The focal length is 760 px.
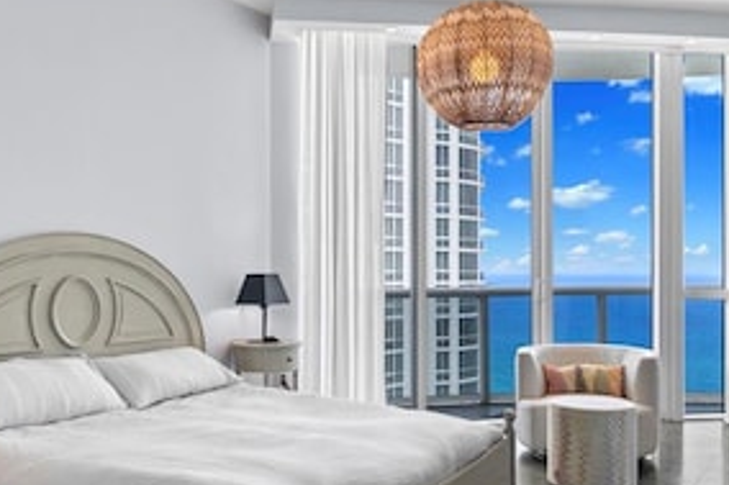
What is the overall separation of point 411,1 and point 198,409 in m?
3.02

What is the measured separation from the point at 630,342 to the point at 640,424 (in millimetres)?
1812

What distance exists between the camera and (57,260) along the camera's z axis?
12.5 feet

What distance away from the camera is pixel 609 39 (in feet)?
17.3

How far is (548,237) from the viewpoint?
569cm

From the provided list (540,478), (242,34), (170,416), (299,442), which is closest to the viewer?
(299,442)

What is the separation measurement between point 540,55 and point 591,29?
2.22m

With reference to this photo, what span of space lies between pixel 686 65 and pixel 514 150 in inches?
55.2

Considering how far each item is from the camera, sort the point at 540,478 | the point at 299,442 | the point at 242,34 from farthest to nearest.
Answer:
1. the point at 242,34
2. the point at 540,478
3. the point at 299,442

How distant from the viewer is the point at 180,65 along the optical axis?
4.63 meters

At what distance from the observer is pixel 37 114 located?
150 inches

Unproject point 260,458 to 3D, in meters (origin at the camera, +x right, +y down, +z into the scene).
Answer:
(-0.37, 0.76, 2.61)

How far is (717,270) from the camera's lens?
577 centimetres

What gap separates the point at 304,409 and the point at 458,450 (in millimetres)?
858

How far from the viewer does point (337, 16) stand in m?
4.95

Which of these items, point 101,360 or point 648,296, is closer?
point 101,360

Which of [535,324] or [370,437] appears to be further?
[535,324]

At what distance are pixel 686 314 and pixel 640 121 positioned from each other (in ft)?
4.96

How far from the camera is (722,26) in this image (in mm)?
5324

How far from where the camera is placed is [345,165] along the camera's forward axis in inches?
209

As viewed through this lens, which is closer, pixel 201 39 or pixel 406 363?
pixel 201 39

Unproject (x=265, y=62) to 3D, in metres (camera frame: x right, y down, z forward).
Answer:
(-0.69, -1.23, 5.23)

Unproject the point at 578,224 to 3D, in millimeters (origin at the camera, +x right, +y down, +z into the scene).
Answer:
(1662, -130, 5980)
